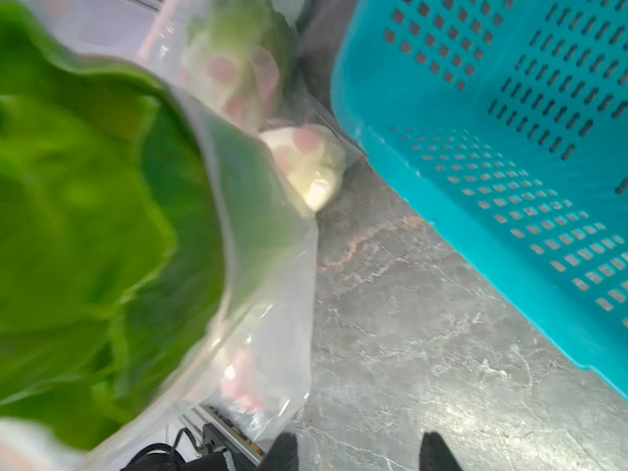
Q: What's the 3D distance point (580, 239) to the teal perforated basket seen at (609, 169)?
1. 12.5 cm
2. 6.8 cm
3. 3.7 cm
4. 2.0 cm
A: 2. 6.8 cm
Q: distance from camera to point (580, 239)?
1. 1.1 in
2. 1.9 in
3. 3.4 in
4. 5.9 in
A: 4. 5.9 in
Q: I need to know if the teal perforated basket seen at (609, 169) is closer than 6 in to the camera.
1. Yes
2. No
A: 2. No
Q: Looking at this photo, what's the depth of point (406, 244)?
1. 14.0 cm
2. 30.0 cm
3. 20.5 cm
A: 2. 30.0 cm
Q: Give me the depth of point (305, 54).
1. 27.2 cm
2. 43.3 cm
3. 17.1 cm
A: 2. 43.3 cm
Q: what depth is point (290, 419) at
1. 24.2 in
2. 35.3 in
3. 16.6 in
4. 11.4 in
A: 3. 16.6 in
